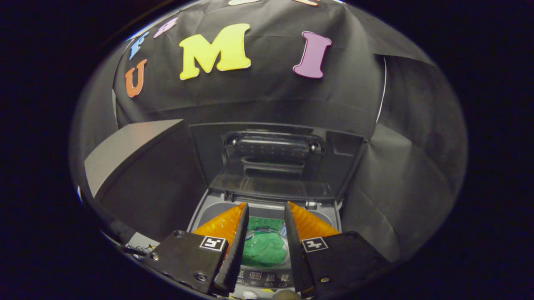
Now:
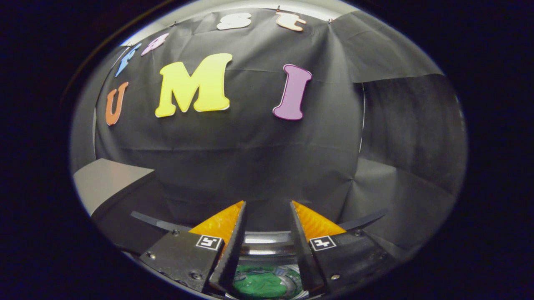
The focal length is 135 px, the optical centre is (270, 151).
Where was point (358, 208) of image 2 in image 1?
[370, 173]
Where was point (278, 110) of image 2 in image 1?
[298, 68]
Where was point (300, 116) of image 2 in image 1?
[320, 75]
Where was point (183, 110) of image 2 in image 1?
[207, 70]
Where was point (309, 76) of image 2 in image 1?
[329, 42]
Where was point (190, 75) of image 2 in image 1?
[210, 43]
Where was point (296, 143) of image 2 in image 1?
[317, 100]
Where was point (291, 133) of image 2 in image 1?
[311, 90]
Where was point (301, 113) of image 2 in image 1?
[322, 73]
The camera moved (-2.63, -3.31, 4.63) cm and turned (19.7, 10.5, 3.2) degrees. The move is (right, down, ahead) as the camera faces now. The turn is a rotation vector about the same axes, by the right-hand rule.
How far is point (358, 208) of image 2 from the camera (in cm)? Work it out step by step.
Same point in image 1: (370, 173)
Lens distortion: too large to triangulate
Estimated depth ≈ 49.5 cm
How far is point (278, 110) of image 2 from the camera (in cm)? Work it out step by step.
Same point in image 1: (298, 68)
Lens distortion: too large to triangulate
Estimated depth ≈ 56.5 cm
